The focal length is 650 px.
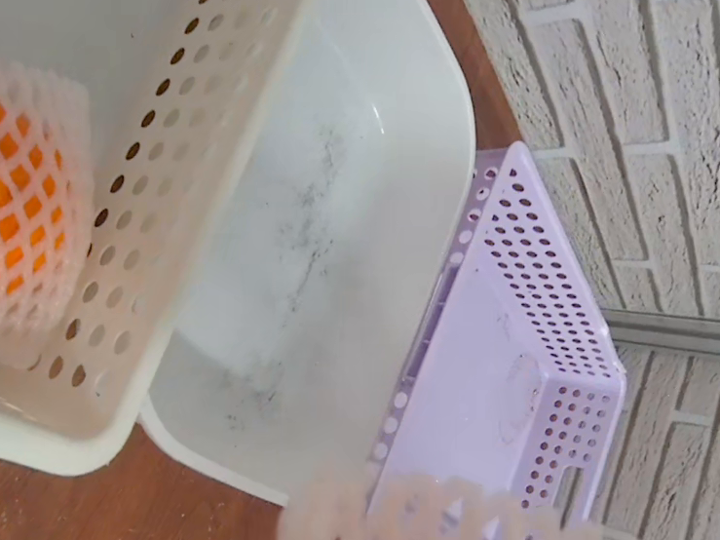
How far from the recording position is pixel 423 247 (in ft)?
1.302

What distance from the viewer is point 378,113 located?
16.62 inches

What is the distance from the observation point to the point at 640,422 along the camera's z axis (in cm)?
73.2

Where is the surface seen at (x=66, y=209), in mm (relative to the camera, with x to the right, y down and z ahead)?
(-97, -16, 236)

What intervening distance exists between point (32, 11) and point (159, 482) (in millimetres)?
198

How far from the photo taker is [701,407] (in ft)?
2.301

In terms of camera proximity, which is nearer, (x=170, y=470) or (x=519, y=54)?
(x=170, y=470)

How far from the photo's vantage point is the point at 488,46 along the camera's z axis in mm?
565

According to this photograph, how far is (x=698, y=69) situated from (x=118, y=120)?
41.2 cm

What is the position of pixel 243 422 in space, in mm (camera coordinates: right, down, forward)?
(-62, 79, 351)

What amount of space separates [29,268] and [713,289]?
0.678 meters

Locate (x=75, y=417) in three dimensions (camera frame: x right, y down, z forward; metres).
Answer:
(-0.094, 0.048, 0.223)

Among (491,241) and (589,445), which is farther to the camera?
(589,445)

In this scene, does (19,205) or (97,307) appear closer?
(19,205)

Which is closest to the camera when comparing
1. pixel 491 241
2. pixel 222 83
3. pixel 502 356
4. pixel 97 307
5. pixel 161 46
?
pixel 97 307

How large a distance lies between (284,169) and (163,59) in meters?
0.090

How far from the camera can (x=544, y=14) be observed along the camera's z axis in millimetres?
520

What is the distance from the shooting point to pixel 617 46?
20.26 inches

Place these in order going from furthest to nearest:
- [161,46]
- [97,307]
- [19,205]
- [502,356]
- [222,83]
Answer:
[502,356]
[161,46]
[222,83]
[97,307]
[19,205]

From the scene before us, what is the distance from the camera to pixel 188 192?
255 millimetres

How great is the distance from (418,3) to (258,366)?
19.8cm

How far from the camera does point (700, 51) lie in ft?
1.589

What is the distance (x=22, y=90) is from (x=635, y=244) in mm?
612
